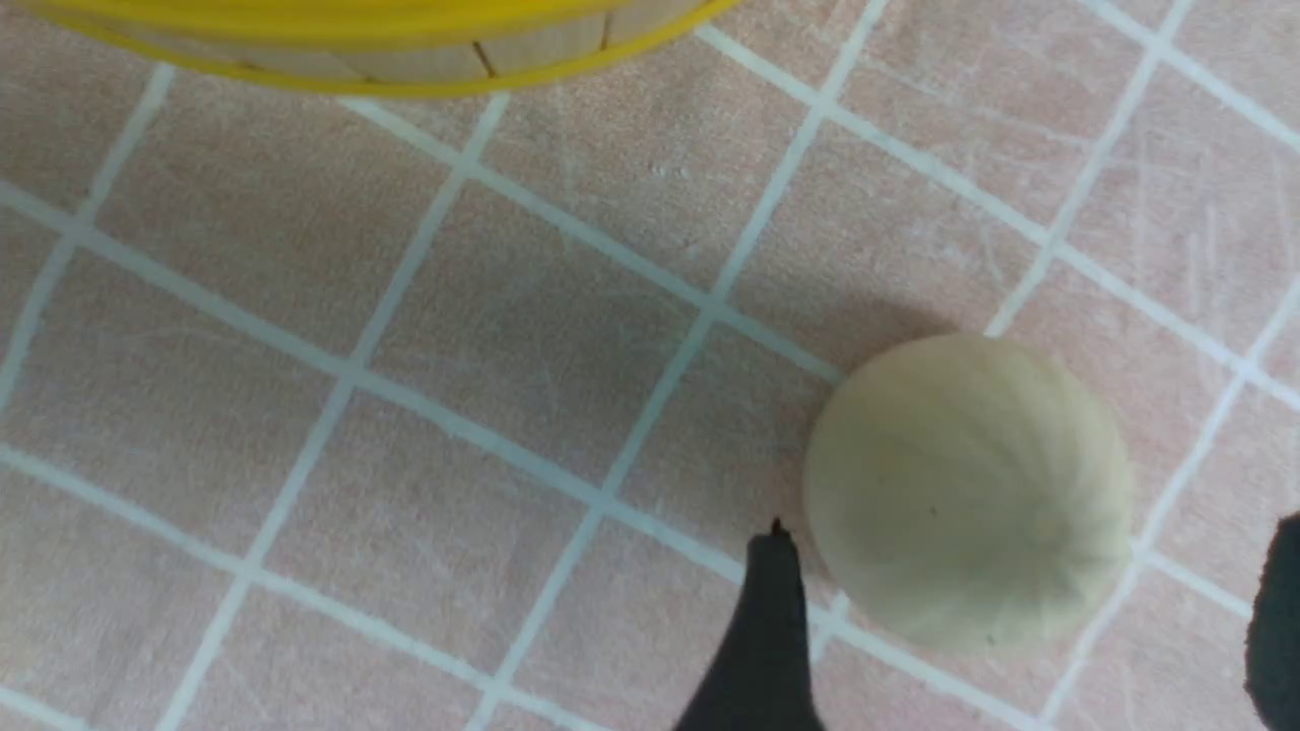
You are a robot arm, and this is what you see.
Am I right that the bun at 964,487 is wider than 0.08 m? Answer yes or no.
no

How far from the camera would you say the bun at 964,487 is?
5.5 in

